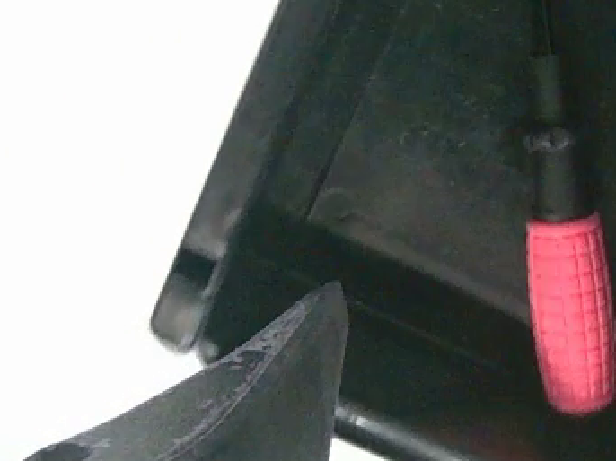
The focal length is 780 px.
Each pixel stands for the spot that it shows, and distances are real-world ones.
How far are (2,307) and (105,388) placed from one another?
0.037m

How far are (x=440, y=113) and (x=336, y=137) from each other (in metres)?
0.029

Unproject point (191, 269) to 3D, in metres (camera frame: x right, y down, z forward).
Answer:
(-0.022, 0.008, 0.162)

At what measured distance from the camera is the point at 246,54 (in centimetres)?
20.8

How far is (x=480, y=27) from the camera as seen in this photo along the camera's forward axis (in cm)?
19.4

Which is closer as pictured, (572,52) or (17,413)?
(572,52)

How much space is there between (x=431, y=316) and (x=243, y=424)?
13.7 centimetres

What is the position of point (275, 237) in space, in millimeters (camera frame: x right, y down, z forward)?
(-8, 2, 225)

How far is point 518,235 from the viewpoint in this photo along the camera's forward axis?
0.685ft

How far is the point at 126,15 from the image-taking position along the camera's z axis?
211 millimetres

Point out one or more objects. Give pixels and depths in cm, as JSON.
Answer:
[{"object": "screwdriver", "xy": [570, 307], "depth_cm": 19.0}, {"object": "black bin", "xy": [403, 18], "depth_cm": 19.7}]

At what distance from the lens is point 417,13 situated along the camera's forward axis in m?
0.196

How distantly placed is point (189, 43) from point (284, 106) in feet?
0.232

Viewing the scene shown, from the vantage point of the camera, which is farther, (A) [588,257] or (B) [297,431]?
(A) [588,257]

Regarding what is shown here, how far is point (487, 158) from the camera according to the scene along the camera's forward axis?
8.03 inches

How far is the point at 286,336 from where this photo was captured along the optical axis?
11.9cm

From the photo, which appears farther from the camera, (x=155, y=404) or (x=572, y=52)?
(x=572, y=52)

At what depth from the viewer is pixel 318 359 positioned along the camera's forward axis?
128 mm
